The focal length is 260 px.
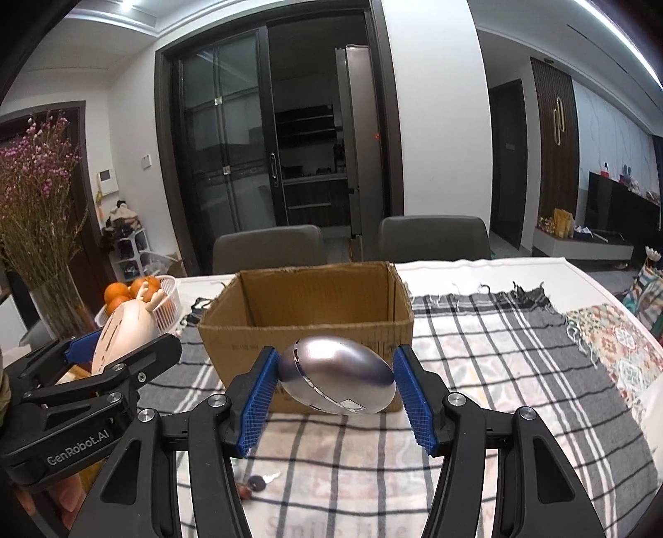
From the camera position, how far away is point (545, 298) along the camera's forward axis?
0.450 meters

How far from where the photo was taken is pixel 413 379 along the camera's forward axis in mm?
90

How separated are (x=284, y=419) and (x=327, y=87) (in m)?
3.669

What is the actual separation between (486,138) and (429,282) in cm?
124.3

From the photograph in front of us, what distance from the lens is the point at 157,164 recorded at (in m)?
1.311

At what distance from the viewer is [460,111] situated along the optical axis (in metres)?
1.095

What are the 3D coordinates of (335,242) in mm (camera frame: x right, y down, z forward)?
(0, -497, 2969)

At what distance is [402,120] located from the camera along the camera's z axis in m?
1.166

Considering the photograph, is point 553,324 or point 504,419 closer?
point 504,419

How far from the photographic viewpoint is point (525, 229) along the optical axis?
2.302 meters

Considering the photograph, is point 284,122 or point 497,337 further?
point 284,122

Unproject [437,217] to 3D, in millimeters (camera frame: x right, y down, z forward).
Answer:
(319, -211, 737)

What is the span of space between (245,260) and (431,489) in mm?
742

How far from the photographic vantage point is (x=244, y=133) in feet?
4.357

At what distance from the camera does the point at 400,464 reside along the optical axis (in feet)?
0.761

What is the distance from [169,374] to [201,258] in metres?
1.624

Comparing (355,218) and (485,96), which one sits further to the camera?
(355,218)

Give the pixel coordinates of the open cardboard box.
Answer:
(307, 331)
